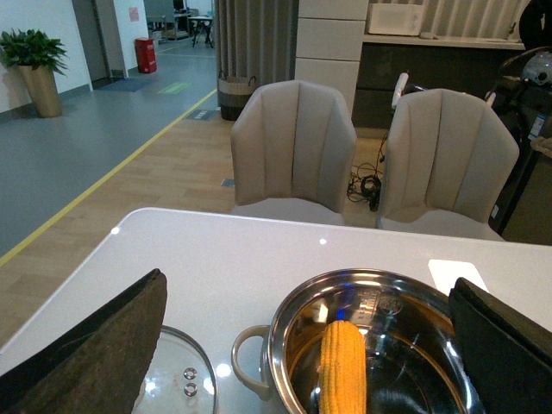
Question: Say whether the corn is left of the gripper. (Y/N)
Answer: N.

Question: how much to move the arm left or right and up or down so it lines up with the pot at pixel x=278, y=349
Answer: Left 0.6 cm, down 22.2 cm.

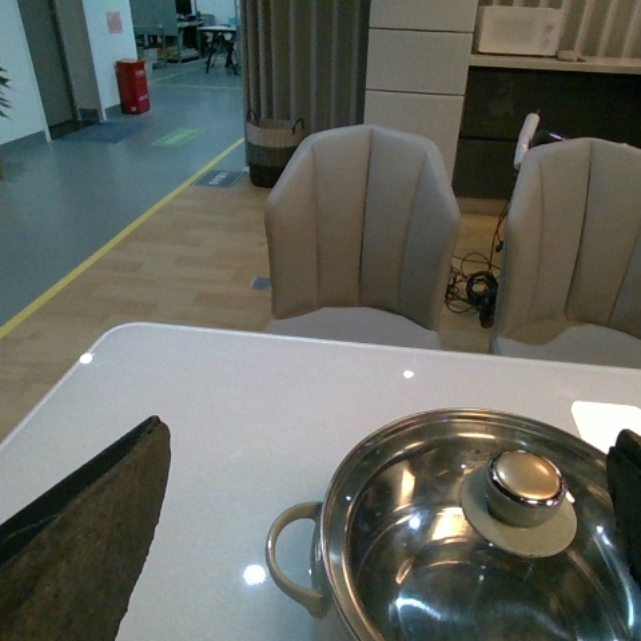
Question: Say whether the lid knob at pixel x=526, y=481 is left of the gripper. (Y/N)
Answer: N.

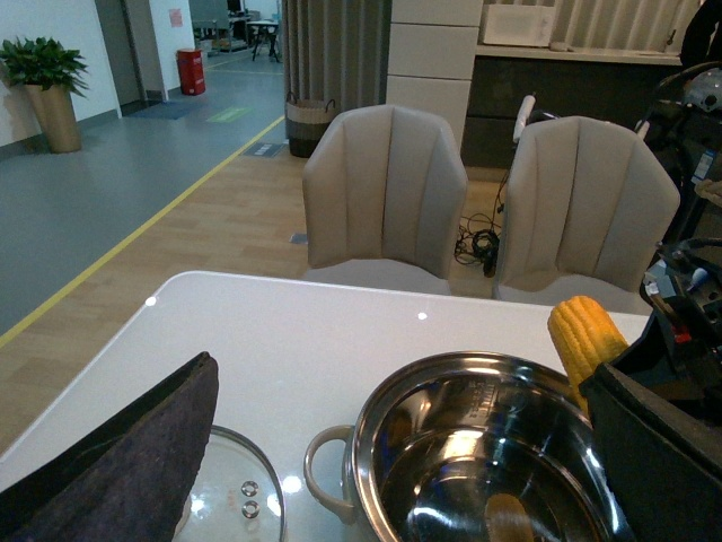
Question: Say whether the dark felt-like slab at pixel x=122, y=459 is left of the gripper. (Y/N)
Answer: Y.

